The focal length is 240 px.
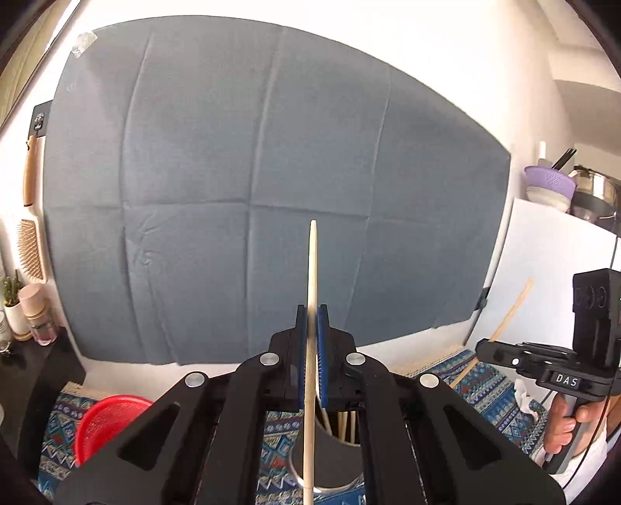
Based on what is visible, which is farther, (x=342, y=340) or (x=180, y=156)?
(x=180, y=156)

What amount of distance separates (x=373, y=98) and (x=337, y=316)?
42.0 centimetres

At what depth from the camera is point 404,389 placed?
0.068m

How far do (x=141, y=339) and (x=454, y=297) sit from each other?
31.99 inches

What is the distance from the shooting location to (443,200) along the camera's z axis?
0.478 m

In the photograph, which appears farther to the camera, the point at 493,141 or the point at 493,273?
the point at 493,273

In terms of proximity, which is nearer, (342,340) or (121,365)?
(342,340)

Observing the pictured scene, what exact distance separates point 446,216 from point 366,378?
0.543 metres

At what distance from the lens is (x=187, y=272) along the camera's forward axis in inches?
13.12

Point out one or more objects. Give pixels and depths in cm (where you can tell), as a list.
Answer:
- pale wooden chopstick (311,272)
- blue-grey sheet (252,175): 32.4 cm
- dark metal holder cup (334,462)

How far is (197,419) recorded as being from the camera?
5.2 cm

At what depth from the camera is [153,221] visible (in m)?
0.291

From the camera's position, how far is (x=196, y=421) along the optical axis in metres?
0.051

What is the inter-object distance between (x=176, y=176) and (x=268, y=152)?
0.136 metres

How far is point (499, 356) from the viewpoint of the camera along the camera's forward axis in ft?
0.465

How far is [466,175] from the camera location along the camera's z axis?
1.599 ft

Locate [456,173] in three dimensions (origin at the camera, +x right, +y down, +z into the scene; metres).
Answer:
(0.351, -0.191, 0.470)

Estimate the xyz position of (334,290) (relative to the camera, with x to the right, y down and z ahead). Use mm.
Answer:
(47, 69, 442)
